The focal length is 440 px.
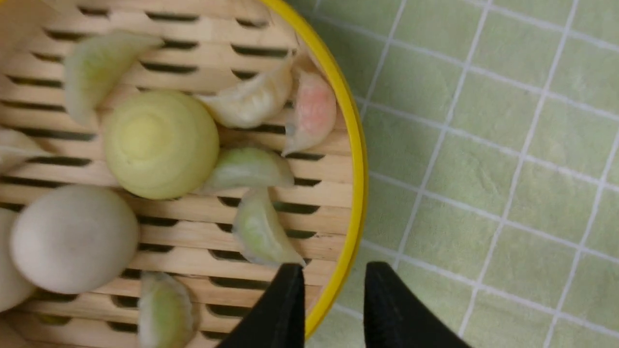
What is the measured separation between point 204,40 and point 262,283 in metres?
0.127

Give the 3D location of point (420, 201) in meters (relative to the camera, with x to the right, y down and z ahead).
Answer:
(0.058, 0.011, 0.253)

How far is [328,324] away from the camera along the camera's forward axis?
250 mm

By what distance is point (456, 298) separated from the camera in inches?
9.86

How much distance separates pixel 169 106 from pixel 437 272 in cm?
16.9

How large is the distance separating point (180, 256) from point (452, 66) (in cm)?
18.4

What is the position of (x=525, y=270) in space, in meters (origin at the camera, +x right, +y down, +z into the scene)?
(0.118, 0.050, 0.251)

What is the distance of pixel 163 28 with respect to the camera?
0.226 metres

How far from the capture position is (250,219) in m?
0.204

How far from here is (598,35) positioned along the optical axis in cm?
25.7

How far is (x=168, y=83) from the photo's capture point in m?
0.223

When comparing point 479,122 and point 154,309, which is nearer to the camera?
point 154,309

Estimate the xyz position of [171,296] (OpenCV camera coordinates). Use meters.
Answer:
(-0.072, 0.056, 0.214)

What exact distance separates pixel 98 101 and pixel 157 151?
5.9 cm

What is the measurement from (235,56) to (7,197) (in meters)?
0.139

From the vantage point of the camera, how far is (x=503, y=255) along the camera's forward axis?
25.1 centimetres

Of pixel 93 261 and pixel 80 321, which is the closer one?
pixel 93 261

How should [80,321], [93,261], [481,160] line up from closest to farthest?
[93,261] < [80,321] < [481,160]

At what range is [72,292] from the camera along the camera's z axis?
0.196 metres

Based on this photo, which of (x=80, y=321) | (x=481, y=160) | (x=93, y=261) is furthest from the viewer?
(x=481, y=160)

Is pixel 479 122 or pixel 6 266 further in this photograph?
pixel 479 122

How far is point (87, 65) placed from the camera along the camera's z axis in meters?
0.210

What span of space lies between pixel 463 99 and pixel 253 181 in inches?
5.26
